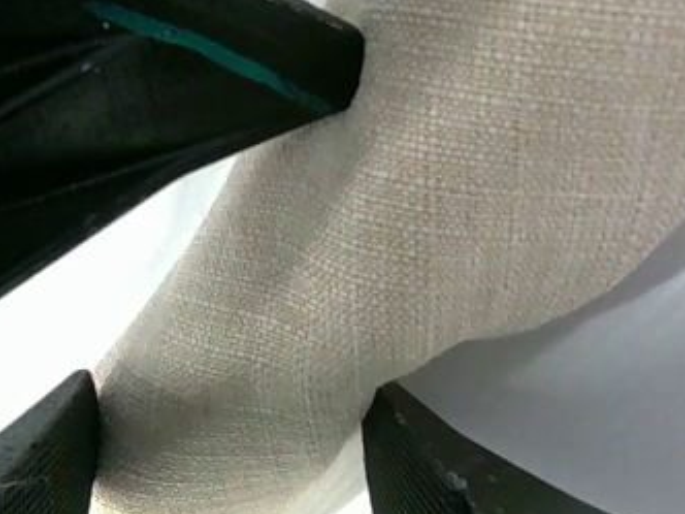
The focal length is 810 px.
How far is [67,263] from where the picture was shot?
0.666ft

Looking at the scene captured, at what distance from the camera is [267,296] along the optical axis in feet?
0.386

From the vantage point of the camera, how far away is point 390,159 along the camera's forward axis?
10.9 cm

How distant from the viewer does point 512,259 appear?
0.373 ft

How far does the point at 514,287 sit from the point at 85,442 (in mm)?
69

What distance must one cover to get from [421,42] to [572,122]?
21 mm

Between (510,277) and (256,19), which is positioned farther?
(510,277)

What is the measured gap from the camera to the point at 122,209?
0.102 meters

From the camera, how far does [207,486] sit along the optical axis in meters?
0.130

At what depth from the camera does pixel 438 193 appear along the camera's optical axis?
109 mm

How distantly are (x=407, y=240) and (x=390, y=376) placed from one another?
0.082 ft

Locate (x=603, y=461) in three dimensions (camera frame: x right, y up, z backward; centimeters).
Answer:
(4.0, -3.1, -12.9)

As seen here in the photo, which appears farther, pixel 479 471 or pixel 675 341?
pixel 675 341

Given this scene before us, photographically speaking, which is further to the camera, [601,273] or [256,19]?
[601,273]

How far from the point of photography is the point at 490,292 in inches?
4.61

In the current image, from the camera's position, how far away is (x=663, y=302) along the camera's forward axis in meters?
0.119

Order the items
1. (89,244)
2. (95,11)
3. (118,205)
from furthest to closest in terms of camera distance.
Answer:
(89,244)
(118,205)
(95,11)

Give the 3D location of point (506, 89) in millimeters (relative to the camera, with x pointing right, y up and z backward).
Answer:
(20, 21, -104)

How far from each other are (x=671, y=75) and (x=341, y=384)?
6.0cm

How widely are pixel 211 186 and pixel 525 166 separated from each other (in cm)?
8.0

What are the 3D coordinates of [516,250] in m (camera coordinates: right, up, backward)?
(0.023, 0.001, -0.113)

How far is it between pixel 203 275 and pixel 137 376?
21mm

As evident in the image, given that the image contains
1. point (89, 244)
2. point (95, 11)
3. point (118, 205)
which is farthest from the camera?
point (89, 244)
